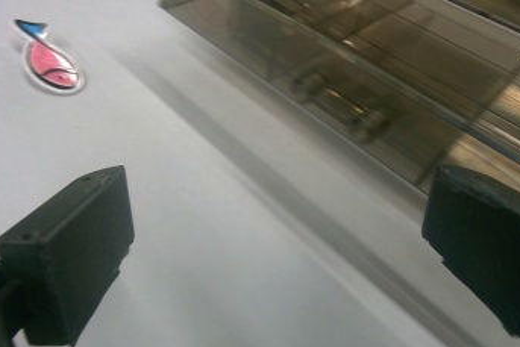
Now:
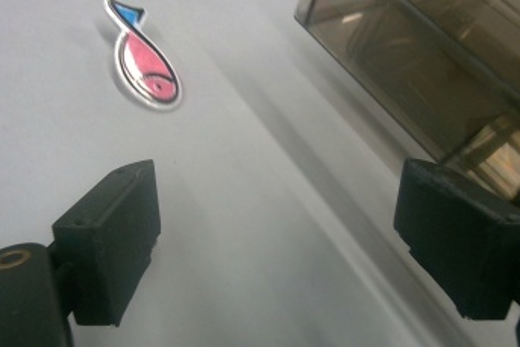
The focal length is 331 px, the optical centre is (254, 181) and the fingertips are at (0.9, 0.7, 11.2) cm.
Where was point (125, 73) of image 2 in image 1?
[33, 72]
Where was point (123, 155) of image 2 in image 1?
[36, 130]
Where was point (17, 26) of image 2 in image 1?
out of view
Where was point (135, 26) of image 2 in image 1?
[39, 36]
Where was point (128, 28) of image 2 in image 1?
[32, 38]
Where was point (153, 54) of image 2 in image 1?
[55, 55]
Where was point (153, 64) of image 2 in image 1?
[57, 62]
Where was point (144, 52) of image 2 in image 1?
[48, 54]
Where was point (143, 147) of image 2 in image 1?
[53, 123]
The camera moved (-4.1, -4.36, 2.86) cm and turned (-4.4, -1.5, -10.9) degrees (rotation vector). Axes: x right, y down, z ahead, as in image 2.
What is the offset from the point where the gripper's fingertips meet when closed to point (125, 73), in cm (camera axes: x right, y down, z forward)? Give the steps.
Same point in image 1: (33, 72)
Lens distortion: small
Corrected for the turn = (33, 72) rotated by (4.4, 1.5, 10.9) degrees = (65, 5)
Shift in y = 5 − 73 = -68 px
Pixels from centre = 5 − 181 = -176 px
Depth = (focal length × move down − pixels from centre × move ahead) / shift = (331 × (-4.36) − (-176) × 2.86) / (-68) = (-1443.16 − (-503.36)) / (-68) = -939.8 / (-68) = 13.8 cm
Right of the camera = (x − centre x) × depth / focal length = (125 − 254) × 13.8 / 331 = -5.4 cm
Down from the camera = (y − centre y) × depth / focal length = (73 − 181) × 13.8 / 331 = -4.5 cm
From the fingertips = (right, down, depth) − fingertips = (-5.4, -4.5, 13.8) − (0.9, 0.7, 11.2) = (-6.3, -5.2, 2.6) cm
Between the fingers? no
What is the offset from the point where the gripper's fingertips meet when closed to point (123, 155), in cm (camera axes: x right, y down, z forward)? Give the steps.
Same point in image 1: (36, 130)
Lens distortion: small
Corrected for the turn = (36, 130) rotated by (4.4, 1.5, 10.9) degrees = (60, 65)
Shift in y = 65 − 155 = -90 px
Pixels from centre = 65 − 181 = -116 px
Depth = (focal length × move down − pixels from centre × move ahead) / shift = (331 × (-4.36) − (-116) × 2.86) / (-90) = (-1443.16 − (-331.76)) / (-90) = -1111.4 / (-90) = 12.3 cm
Right of the camera = (x − centre x) × depth / focal length = (123 − 254) × 12.3 / 331 = -4.9 cm
Down from the camera = (y − centre y) × depth / focal length = (155 − 181) × 12.3 / 331 = -1.0 cm
From the fingertips = (right, down, depth) − fingertips = (-4.9, -1.0, 12.3) − (0.9, 0.7, 11.2) = (-5.8, -1.7, 1.1) cm
Between the fingers? no
